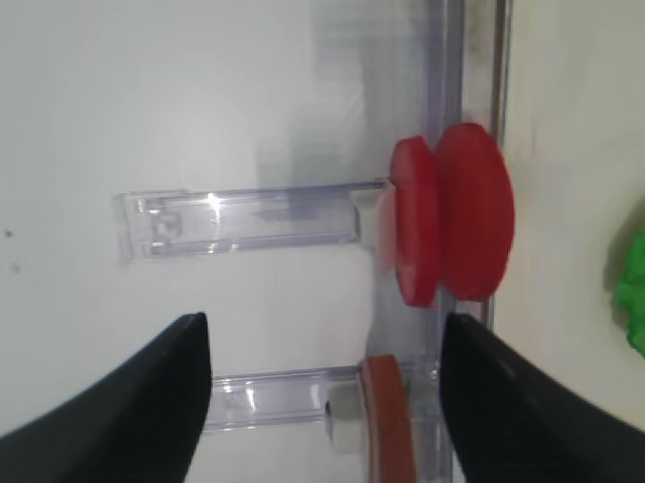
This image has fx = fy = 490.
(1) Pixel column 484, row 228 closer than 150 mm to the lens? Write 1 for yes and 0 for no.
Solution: 0
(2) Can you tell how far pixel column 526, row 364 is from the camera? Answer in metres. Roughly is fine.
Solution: ~0.09 m.
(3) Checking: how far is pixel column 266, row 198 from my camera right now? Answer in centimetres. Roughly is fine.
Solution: ~27 cm.
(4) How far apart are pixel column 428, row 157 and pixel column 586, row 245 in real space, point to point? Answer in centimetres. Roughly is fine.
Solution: ~14 cm.
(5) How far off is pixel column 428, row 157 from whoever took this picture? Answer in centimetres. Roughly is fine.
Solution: ~20 cm.
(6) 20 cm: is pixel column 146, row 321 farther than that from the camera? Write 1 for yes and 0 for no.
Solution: 1
